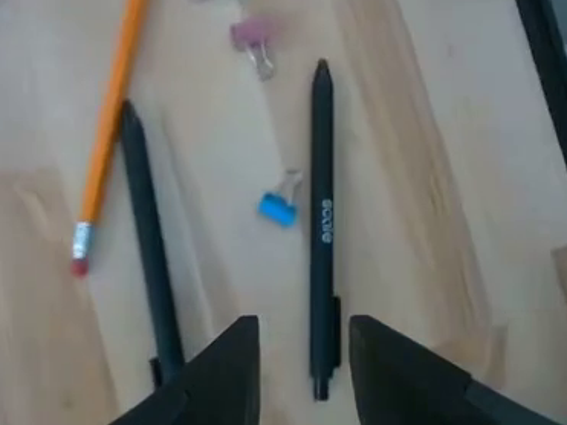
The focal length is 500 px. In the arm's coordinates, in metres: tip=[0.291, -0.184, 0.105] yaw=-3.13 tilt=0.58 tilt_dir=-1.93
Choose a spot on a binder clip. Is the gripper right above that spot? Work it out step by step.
Binder clip: pixel (275, 207)
Going straight down, the gripper lands at: (232, 341)
Gap right in the picture: about 0.016 m
Gap up in the picture: about 0.055 m
Picture right, in the arm's axes = (cos(yaw), sin(yaw)) = (cos(-3.13), sin(-3.13)) = (-1.000, -0.012)
Picture up, in the arm's axes = (-sin(yaw), cos(yaw)) = (0.012, -1.000)
Move = gap right * picture right + gap up * picture up = 0.016 * (-1.000, -0.012) + 0.055 * (0.012, -1.000) = (-0.015, -0.055) m
New position = tip + move = (0.291, -0.184) + (-0.015, -0.055) = (0.276, -0.239) m
Distance to move = sqrt((-0.015)^2 + (-0.055)^2) = 0.057 m
Lined up (within 0.02 m)? 0.057 >= 0.02, so no
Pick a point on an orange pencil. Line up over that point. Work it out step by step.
Orange pencil: pixel (109, 126)
Going straight down, the gripper lands at: (232, 341)
Gap right in the picture: about -0.053 m
Gap up in the picture: about 0.085 m
Picture right, in the arm's axes = (cos(yaw), sin(yaw)) = (cos(-3.13), sin(-3.13)) = (-1.000, -0.012)
Picture up, in the arm's axes = (-sin(yaw), cos(yaw)) = (0.012, -1.000)
Move = gap right * picture right + gap up * picture up = -0.053 * (-1.000, -0.012) + 0.085 * (0.012, -1.000) = (0.054, -0.084) m
New position = tip + move = (0.291, -0.184) + (0.054, -0.084) = (0.345, -0.268) m
Distance to move = sqrt(0.054^2 + (-0.084)^2) = 0.100 m
Lined up before moving (within 0.02 m)? 0.100 >= 0.02, so no
